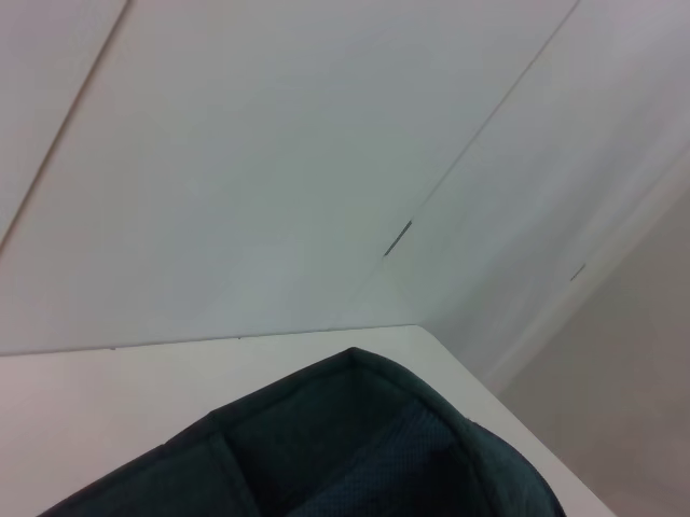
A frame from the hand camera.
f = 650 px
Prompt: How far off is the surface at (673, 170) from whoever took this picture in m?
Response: 1.27

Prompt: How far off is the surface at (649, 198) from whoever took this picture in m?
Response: 1.31

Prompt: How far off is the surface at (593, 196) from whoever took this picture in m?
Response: 1.01

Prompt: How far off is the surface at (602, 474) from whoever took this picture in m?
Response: 1.68

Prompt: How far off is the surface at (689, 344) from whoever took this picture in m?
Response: 1.58

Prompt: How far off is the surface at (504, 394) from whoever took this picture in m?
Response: 1.79

